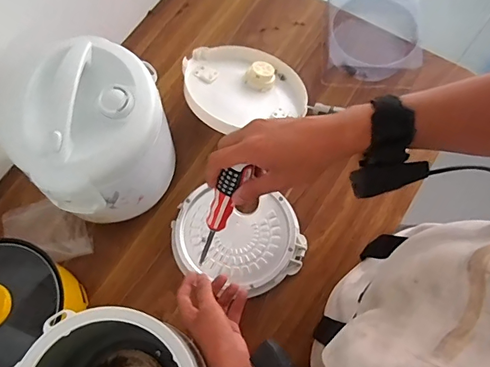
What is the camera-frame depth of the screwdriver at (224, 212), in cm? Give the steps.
Edge pixels: (256, 169), (199, 267)
Actual size parallel to the image plane ~ 13.2 cm
Size in the image = sqrt((256 - 199)**2 + (267 - 169)**2) = 113 px
Focal length ~ 420 px
Depth = focal length * actual size / size in the image = 420 * 13.2 / 113 = 49.1 cm
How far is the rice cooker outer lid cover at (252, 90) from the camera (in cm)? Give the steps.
Edge pixels: (183, 90), (306, 90)
Actual size parallel to the image plane ~ 20.8 cm
Size in the image = 306 - 183 = 123 px
Depth = focal length * actual size / size in the image = 420 * 20.8 / 123 = 71.0 cm
